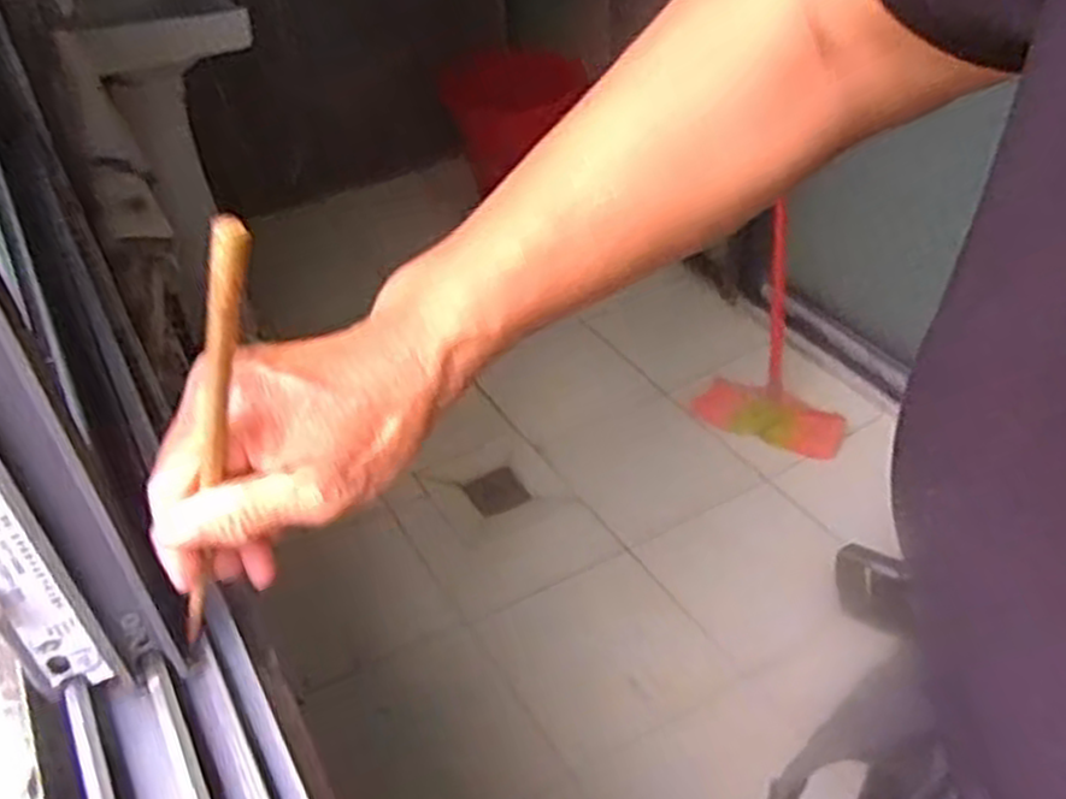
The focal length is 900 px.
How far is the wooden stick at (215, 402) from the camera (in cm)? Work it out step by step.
Endpoints: (233, 215), (192, 641)
Real size ~ 14.7 cm
Size in the image = sqrt((233 - 192)**2 + (641 - 215)**2) = 428 px
Depth = focal length * real size / size in the image = 900 * 14.7 / 428 = 30.9 cm
